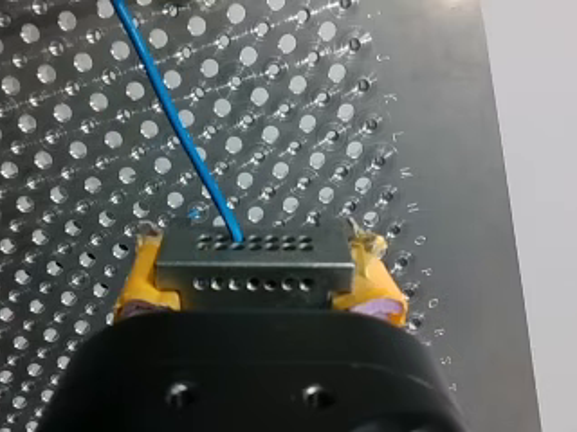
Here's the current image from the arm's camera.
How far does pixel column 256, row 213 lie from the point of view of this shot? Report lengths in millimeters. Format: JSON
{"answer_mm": 295}

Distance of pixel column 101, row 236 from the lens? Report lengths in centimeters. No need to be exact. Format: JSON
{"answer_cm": 30}

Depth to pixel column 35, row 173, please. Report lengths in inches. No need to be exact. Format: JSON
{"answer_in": 11}

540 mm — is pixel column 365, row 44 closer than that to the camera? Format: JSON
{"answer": true}

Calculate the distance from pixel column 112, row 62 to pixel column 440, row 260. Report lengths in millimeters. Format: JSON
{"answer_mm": 205}

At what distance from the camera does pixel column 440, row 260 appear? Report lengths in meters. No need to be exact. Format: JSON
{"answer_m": 0.31}

